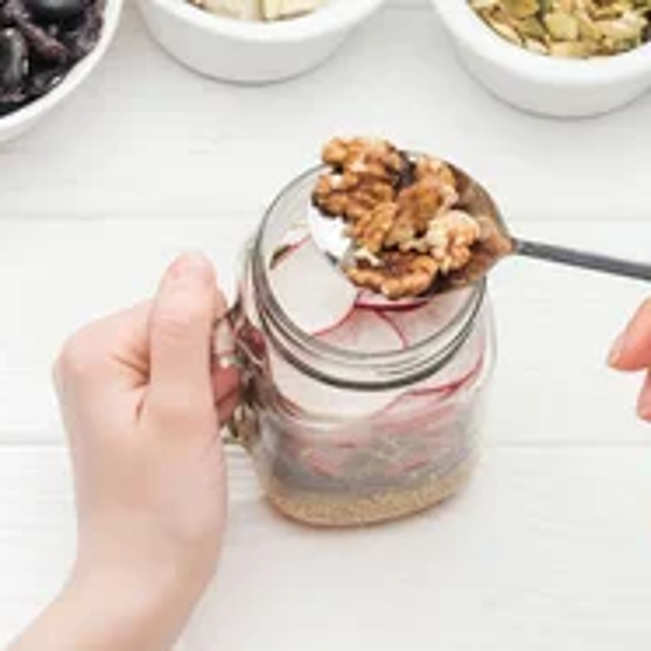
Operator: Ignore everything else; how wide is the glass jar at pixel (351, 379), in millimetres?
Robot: 91 millimetres
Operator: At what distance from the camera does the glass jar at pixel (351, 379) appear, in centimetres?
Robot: 105.0 centimetres
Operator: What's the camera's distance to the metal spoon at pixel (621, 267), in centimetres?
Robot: 104.7 centimetres
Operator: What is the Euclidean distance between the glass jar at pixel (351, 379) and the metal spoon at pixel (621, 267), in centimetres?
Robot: 9.2 centimetres
